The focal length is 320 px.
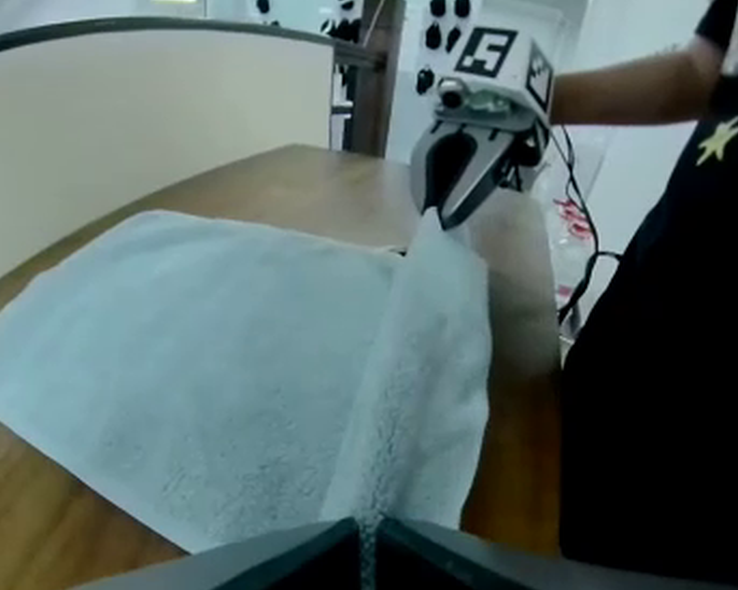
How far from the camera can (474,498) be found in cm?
15.2

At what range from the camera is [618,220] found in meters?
1.879

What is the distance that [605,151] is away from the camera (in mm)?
1904

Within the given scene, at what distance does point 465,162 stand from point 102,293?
0.355 meters

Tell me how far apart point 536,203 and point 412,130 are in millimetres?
2855

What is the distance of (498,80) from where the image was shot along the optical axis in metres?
0.258

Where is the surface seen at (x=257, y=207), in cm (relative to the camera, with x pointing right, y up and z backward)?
(-15.4, 12.5, -44.6)

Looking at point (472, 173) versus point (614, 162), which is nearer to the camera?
point (472, 173)

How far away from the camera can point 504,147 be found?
278 mm

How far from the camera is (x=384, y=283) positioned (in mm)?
306

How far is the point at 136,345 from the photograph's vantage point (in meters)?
0.211

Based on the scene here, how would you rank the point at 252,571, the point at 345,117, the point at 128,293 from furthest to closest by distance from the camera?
1. the point at 345,117
2. the point at 128,293
3. the point at 252,571

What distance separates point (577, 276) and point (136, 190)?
1.709 m

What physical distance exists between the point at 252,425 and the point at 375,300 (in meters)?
0.150

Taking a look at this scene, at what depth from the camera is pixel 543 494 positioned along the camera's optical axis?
0.157 meters

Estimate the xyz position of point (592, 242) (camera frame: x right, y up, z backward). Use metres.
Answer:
(1.069, 0.293, -1.428)

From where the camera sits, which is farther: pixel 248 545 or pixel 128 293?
pixel 128 293

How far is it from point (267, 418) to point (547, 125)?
1.135 feet

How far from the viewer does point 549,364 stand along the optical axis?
0.252m

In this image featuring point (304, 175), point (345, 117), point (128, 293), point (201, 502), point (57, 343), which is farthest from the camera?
point (345, 117)

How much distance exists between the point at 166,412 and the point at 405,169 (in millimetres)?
659

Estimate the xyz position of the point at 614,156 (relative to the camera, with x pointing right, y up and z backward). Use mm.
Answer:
(1545, 955, -1804)

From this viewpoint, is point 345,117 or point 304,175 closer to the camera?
point 304,175
